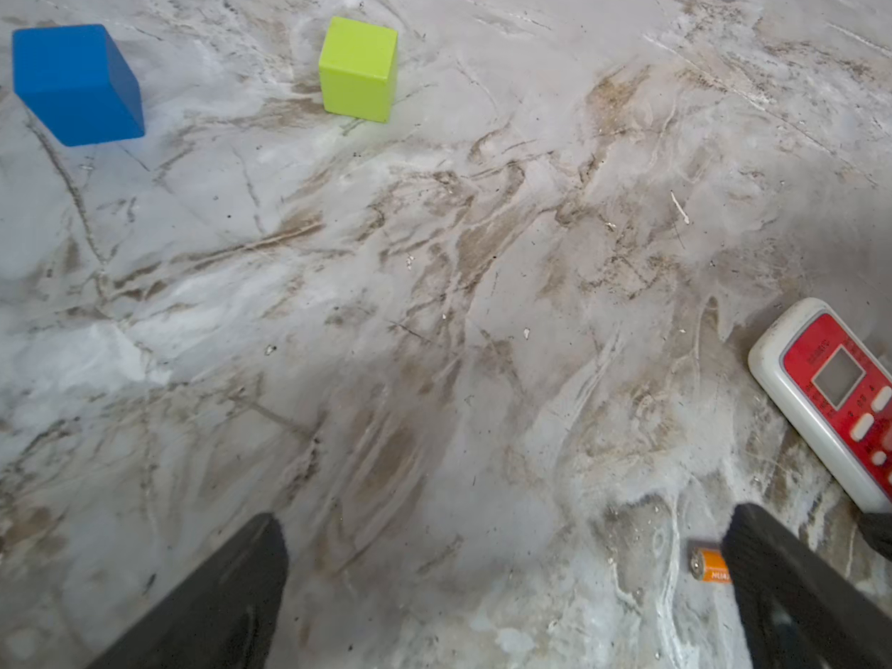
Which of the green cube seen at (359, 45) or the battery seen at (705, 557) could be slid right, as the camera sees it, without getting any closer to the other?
the battery
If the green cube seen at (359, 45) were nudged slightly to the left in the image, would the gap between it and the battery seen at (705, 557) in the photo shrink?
no
